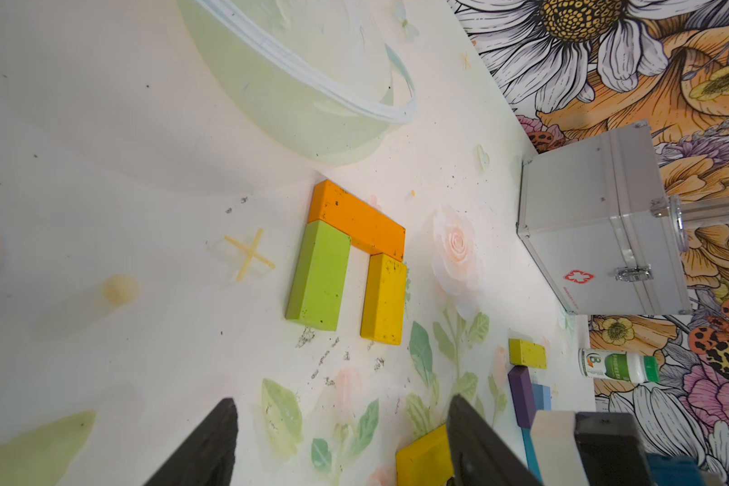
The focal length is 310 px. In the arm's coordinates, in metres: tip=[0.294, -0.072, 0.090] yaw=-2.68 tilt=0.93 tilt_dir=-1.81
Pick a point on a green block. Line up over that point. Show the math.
Green block: pixel (320, 272)
Going straight down, the gripper lands at: (236, 373)
Offset right in the picture ≈ 0.045 m
Offset up in the picture ≈ 0.052 m
Picture right, in the arm's axes = (cos(yaw), sin(yaw)) = (cos(-2.68), sin(-2.68)) = (-0.895, -0.445)
Picture up, in the arm's axes = (-sin(yaw), cos(yaw)) = (0.445, -0.895)
Move = offset right * picture right + offset up * picture up = 0.045 * (-0.895, -0.445) + 0.052 * (0.445, -0.895) = (-0.017, -0.067) m
New position = tip + move = (0.294, -0.072) + (-0.017, -0.067) = (0.277, -0.139) m
Distance to move = sqrt((-0.017)^2 + (-0.067)^2) = 0.069 m
Lined up before the move (within 0.02 m)? 0.069 >= 0.02, so no
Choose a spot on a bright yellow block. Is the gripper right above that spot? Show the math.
Bright yellow block: pixel (387, 272)
Going straight down, the gripper lands at: (236, 373)
Offset right in the picture ≈ 0.107 m
Offset up in the picture ≈ 0.056 m
Picture right, in the arm's axes = (cos(yaw), sin(yaw)) = (cos(-2.68), sin(-2.68)) = (-0.895, -0.445)
Picture up, in the arm's axes = (-sin(yaw), cos(yaw)) = (0.445, -0.895)
Move = offset right * picture right + offset up * picture up = 0.107 * (-0.895, -0.445) + 0.056 * (0.445, -0.895) = (-0.071, -0.098) m
New position = tip + move = (0.294, -0.072) + (-0.071, -0.098) = (0.223, -0.170) m
Distance to move = sqrt((-0.071)^2 + (-0.098)^2) = 0.121 m
Lined up (within 0.02 m)? 0.121 >= 0.02, so no
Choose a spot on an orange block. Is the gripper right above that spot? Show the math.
Orange block: pixel (375, 234)
Going straight down, the gripper lands at: (236, 373)
Offset right in the picture ≈ 0.096 m
Offset up in the picture ≈ 0.082 m
Picture right, in the arm's axes = (cos(yaw), sin(yaw)) = (cos(-2.68), sin(-2.68)) = (-0.895, -0.445)
Picture up, in the arm's axes = (-sin(yaw), cos(yaw)) = (0.445, -0.895)
Move = offset right * picture right + offset up * picture up = 0.096 * (-0.895, -0.445) + 0.082 * (0.445, -0.895) = (-0.049, -0.116) m
New position = tip + move = (0.294, -0.072) + (-0.049, -0.116) = (0.245, -0.188) m
Distance to move = sqrt((-0.049)^2 + (-0.116)^2) = 0.126 m
Lined up (within 0.02 m)? 0.126 >= 0.02, so no
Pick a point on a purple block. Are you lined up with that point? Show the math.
Purple block: pixel (520, 378)
Going straight down, the gripper lands at: (236, 373)
Offset right in the picture ≈ 0.344 m
Offset up in the picture ≈ -0.047 m
Picture right, in the arm's axes = (cos(yaw), sin(yaw)) = (cos(-2.68), sin(-2.68)) = (-0.895, -0.445)
Picture up, in the arm's axes = (-sin(yaw), cos(yaw)) = (0.445, -0.895)
Move = offset right * picture right + offset up * picture up = 0.344 * (-0.895, -0.445) + (-0.047) * (0.445, -0.895) = (-0.329, -0.111) m
New position = tip + move = (0.294, -0.072) + (-0.329, -0.111) = (-0.035, -0.183) m
Distance to move = sqrt((-0.329)^2 + (-0.111)^2) = 0.347 m
Lined up (within 0.02 m)? 0.347 >= 0.02, so no
